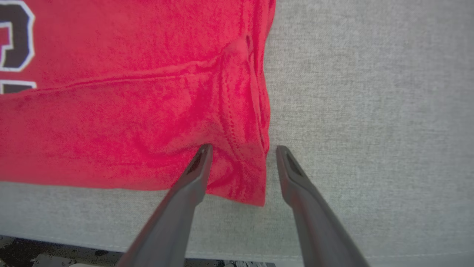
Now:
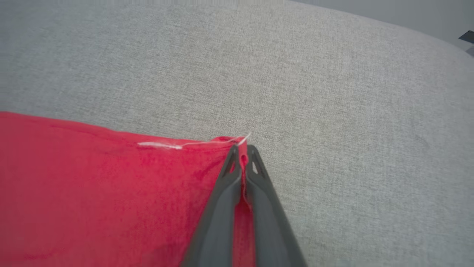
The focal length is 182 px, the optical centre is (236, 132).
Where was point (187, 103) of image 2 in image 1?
out of view
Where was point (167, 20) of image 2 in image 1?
out of view
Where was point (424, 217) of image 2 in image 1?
out of view
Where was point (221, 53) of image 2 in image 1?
out of view
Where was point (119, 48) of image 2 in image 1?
out of view
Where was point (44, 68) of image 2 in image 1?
out of view
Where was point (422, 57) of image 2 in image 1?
out of view
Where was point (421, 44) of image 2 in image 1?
out of view
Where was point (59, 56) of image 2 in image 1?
out of view
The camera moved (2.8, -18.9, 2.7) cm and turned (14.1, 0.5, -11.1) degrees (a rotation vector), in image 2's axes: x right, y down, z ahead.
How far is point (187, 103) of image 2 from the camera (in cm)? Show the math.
Match in image 1: out of view, so can't triangulate
Depth by eye ≈ 14.6 cm
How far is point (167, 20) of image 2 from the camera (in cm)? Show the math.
Match in image 1: out of view, so can't triangulate
Depth by eye ≈ 18.2 cm
